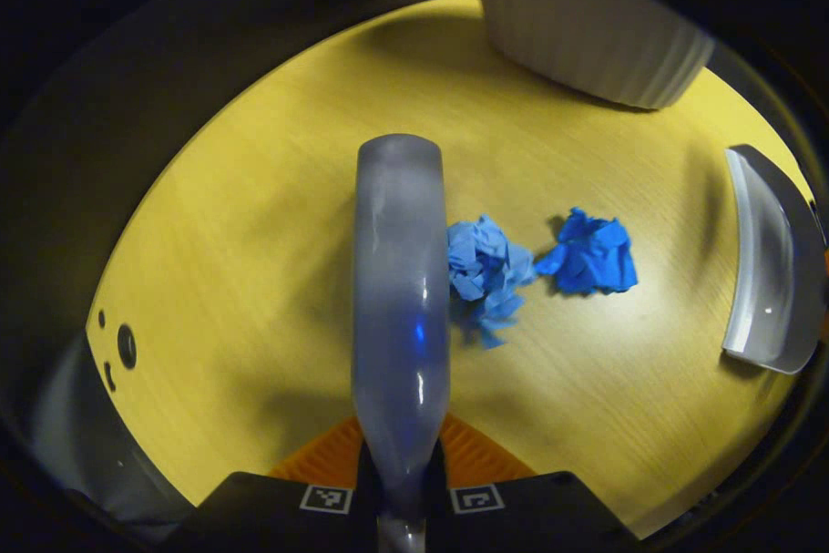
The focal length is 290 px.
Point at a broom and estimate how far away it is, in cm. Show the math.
Pixel: (400, 296)
Edge pixels: (352, 370), (448, 370)
Span in the image = 448 - 352 = 96 px
Actual span ≈ 3.7 cm
Depth = focal length × actual span / span in the image = 290 × 3.7 / 96 = 11.2 cm
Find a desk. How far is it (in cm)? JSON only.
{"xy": [247, 250], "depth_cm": 17.8}
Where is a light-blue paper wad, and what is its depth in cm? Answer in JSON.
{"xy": [485, 273], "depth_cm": 12.5}
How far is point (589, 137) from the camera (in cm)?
14.2
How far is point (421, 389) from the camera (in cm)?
10.1
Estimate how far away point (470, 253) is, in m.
0.120
